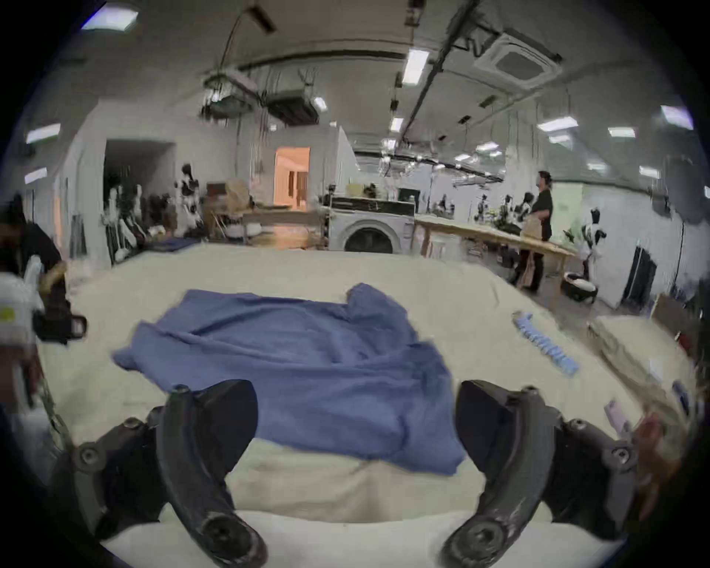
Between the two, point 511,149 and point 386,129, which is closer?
point 511,149

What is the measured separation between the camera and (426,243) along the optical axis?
4.751ft

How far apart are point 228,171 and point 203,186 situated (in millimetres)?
1034

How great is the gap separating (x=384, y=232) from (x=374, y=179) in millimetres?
6963

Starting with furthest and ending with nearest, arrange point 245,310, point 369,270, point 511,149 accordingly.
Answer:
point 511,149
point 369,270
point 245,310

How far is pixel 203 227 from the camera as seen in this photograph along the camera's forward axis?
3093 mm

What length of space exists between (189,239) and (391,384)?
137.2 cm

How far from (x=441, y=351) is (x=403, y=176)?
8276 millimetres

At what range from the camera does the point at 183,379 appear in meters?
0.237

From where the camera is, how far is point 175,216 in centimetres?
341.0

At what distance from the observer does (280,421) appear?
222 mm

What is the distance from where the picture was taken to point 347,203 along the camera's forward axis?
1.349 meters

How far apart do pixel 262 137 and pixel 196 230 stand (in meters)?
3.967

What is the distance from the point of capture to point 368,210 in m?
1.350

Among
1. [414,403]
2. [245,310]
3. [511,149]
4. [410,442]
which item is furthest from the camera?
[511,149]

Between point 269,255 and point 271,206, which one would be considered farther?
point 271,206

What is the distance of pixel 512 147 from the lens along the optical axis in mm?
4205

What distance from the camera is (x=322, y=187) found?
5.788 metres

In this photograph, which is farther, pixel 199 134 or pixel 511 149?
pixel 511 149

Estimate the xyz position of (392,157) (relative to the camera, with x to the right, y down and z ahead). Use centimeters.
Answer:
(143.6, -481.3, 700.0)

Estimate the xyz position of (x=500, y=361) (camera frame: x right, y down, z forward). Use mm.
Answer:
(301, 159, 348)

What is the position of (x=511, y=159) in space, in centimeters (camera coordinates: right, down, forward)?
(464.6, -370.4, 434.5)

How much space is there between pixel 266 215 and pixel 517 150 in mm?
6838
